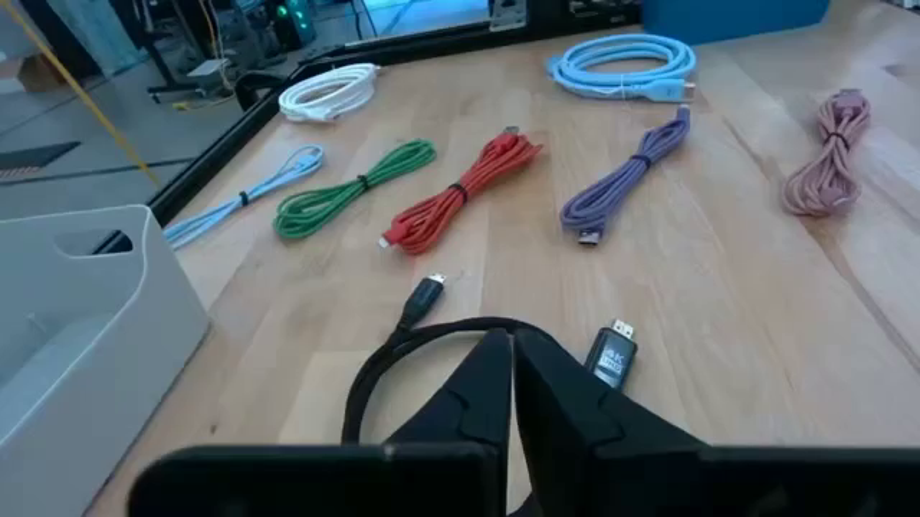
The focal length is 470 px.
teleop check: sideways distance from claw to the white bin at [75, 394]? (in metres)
0.186 to the left
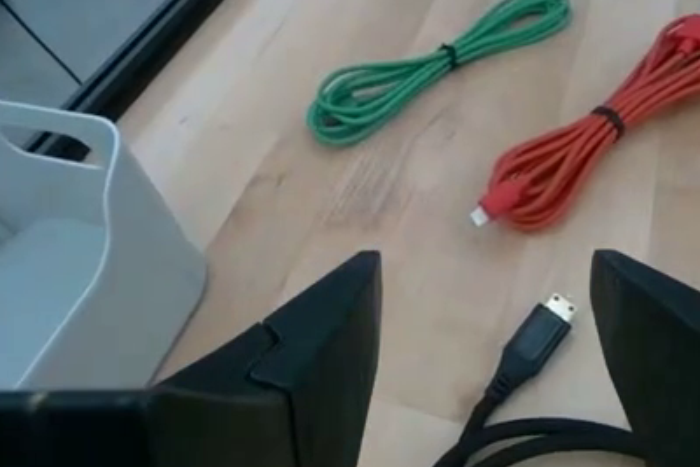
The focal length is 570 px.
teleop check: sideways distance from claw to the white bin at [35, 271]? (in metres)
0.201 to the left
